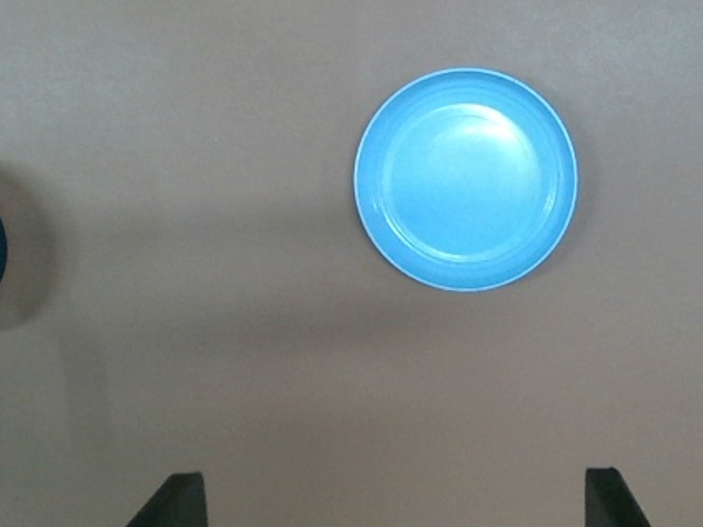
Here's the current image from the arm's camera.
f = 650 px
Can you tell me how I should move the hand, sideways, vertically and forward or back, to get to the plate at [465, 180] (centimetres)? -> 3.9 cm right, 6.9 cm up and 43.1 cm forward.
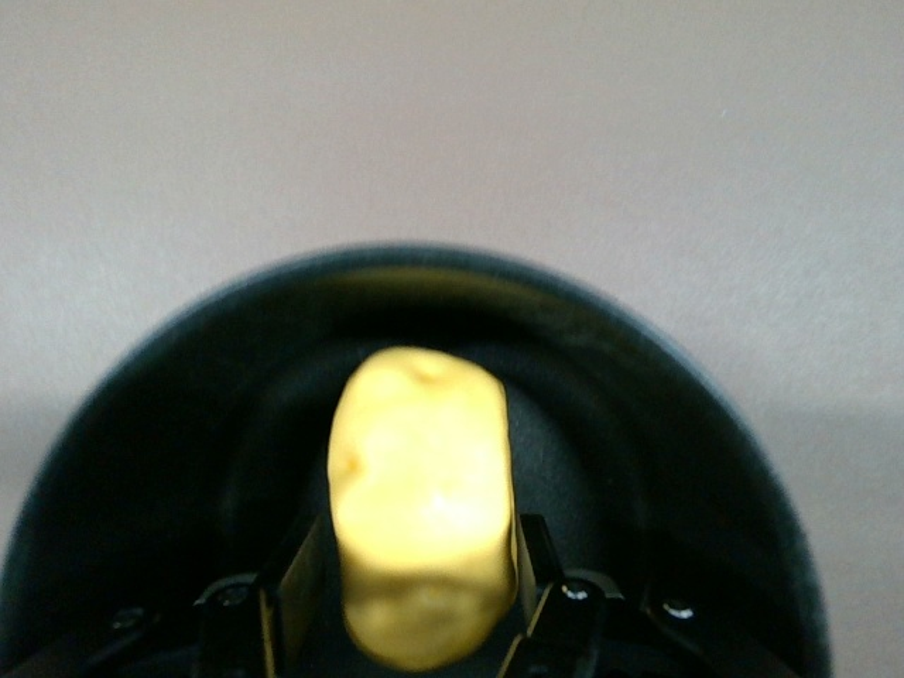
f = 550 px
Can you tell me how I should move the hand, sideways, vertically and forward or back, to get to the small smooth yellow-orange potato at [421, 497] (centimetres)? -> 0.3 cm right, 2.7 cm up and 3.2 cm back.
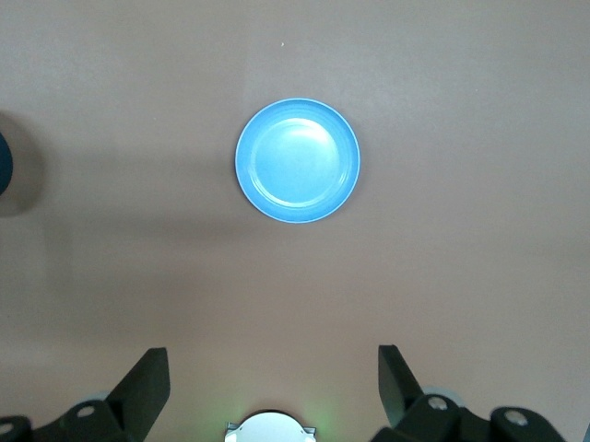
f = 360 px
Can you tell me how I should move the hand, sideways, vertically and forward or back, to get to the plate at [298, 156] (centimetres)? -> 1.7 cm right, 11.8 cm up and 43.0 cm forward.
